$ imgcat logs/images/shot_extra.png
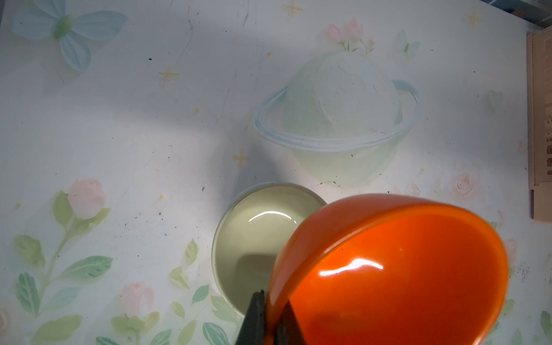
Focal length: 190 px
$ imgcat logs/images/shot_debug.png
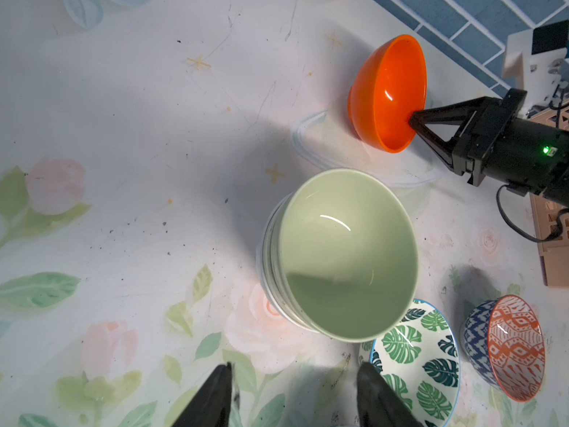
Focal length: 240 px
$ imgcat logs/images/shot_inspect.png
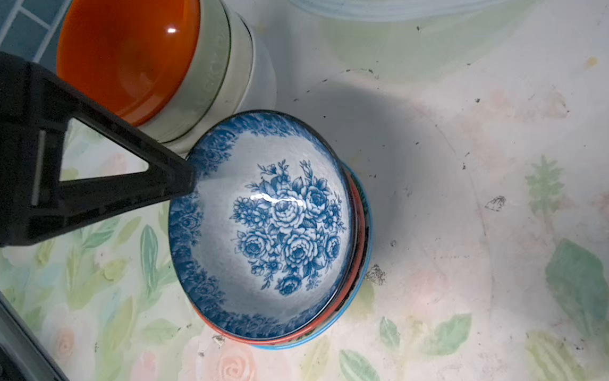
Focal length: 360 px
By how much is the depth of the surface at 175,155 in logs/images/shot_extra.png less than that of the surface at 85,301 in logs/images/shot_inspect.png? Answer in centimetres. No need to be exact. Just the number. 14
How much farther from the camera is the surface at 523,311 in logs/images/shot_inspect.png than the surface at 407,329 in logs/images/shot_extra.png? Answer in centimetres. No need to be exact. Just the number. 8
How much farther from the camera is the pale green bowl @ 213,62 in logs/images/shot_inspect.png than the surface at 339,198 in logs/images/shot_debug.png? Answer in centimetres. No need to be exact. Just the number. 4
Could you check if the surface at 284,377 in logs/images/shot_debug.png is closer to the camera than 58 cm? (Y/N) Y
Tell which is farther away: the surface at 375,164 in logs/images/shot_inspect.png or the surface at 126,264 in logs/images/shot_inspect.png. surface at 126,264 in logs/images/shot_inspect.png
